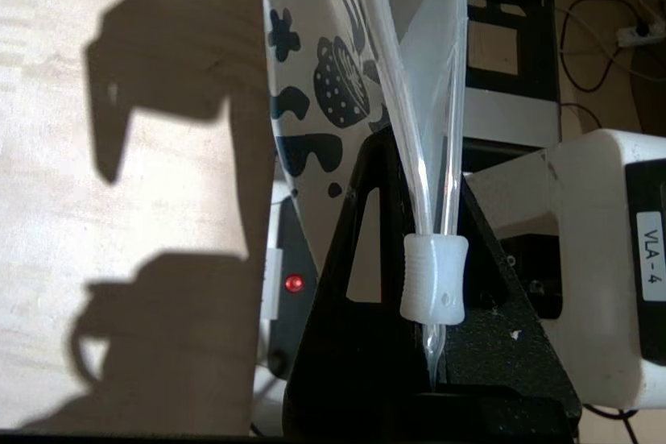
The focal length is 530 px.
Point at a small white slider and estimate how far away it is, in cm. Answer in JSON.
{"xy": [434, 280], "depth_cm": 6.9}
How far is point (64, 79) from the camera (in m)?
0.255
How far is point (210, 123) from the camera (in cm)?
27.6
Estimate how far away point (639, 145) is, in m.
0.260
